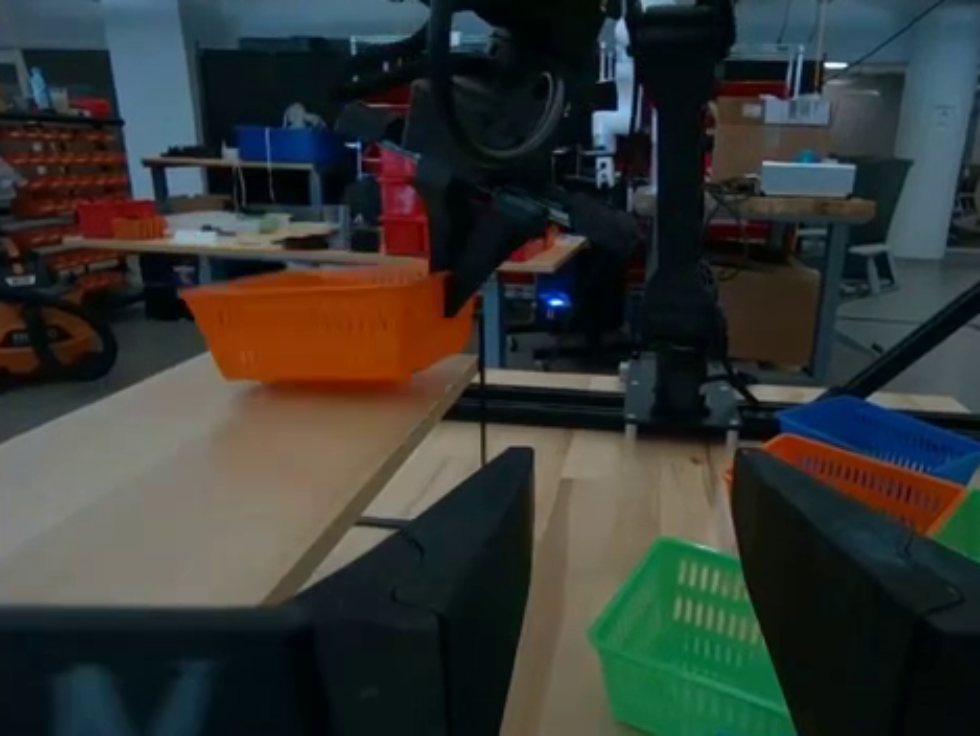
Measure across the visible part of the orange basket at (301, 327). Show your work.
Physical size ≈ 16.1 cm
Edge pixels: (197, 324), (471, 324)
Apparent size = 471 - 197 = 274 px
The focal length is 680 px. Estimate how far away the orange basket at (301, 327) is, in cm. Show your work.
Distance from the camera = focal length · physical size / apparent size = 680 · 16.1 / 274 = 40.0 cm
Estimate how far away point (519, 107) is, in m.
0.36
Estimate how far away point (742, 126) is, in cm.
267.8
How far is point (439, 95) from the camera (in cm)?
32.2
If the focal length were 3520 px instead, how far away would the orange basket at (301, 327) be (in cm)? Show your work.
Distance from the camera = focal length · physical size / apparent size = 3520 · 16.1 / 274 = 206.8 cm
